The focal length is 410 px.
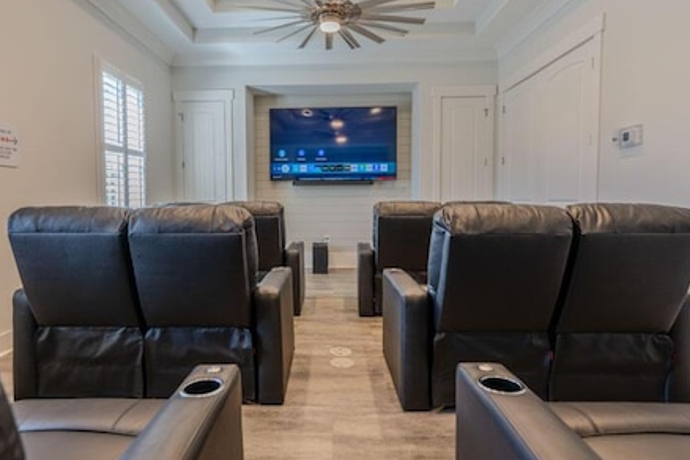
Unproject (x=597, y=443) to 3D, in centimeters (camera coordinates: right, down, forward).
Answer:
(62, 52, 108)

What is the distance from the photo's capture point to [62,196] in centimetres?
329

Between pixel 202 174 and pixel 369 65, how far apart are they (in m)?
2.89

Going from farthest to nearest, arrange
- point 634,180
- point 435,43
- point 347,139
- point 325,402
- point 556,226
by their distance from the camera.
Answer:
point 347,139
point 435,43
point 634,180
point 325,402
point 556,226

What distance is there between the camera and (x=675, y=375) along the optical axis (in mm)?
1846

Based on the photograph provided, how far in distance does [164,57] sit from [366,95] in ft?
9.98

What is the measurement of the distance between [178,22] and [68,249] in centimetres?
397

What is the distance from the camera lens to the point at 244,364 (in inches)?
77.4

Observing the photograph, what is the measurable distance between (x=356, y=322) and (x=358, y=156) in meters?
3.57

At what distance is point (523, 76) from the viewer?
4.99 meters

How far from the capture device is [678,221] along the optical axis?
1650 millimetres

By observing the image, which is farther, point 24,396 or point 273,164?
point 273,164

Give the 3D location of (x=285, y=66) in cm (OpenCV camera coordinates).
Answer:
(-87, -235, 575)

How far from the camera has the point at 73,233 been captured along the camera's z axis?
63.5 inches

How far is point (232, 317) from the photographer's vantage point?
1875mm

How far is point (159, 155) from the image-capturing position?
536cm

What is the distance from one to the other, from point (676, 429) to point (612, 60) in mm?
3212

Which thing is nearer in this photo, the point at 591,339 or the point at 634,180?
the point at 591,339

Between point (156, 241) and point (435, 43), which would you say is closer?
point (156, 241)

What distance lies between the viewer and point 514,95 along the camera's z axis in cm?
532

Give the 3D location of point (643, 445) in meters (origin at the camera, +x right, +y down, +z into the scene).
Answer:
(0.72, 0.52, 1.08)

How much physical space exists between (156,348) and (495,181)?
5.27 metres

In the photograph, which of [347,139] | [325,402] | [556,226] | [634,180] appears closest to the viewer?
[556,226]
